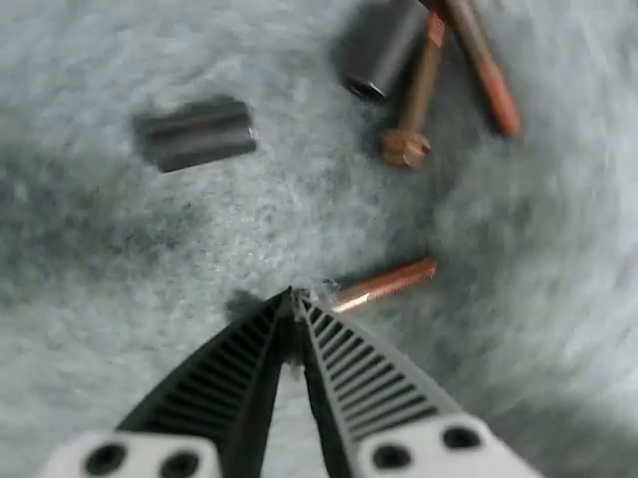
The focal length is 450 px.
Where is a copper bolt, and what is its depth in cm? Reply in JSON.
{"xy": [400, 279], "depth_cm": 17.2}
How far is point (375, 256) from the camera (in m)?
0.174
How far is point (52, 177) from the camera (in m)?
0.157
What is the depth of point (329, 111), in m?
0.168
